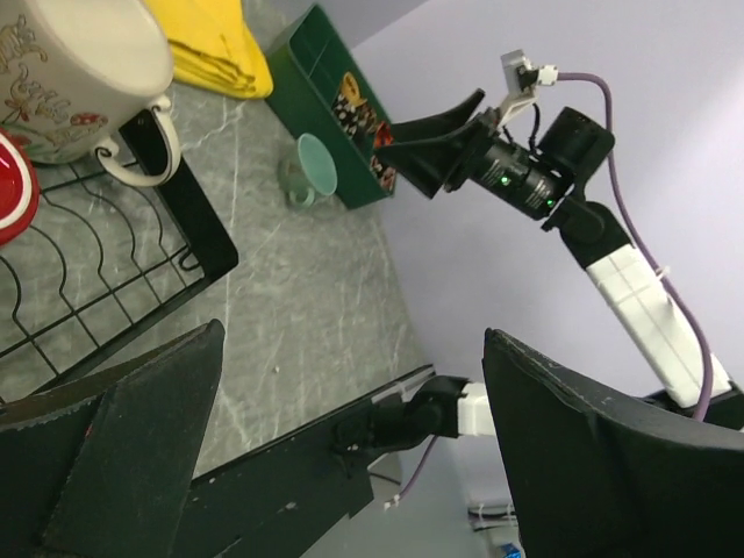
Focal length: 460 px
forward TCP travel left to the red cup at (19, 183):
0.12 meters
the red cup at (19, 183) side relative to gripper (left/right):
Left
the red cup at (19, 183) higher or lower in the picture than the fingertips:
Higher
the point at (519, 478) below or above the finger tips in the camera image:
Below
